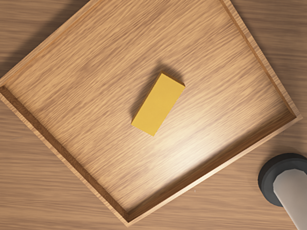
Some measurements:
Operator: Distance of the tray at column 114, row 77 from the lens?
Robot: 40.7 centimeters.
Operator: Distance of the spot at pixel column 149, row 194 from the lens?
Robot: 47.5 centimeters.
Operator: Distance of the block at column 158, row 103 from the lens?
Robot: 39.8 centimeters.
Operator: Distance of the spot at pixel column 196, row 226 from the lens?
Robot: 50.2 centimeters.
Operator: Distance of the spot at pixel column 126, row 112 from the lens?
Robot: 42.5 centimeters.
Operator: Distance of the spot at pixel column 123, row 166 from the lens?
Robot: 45.7 centimeters.
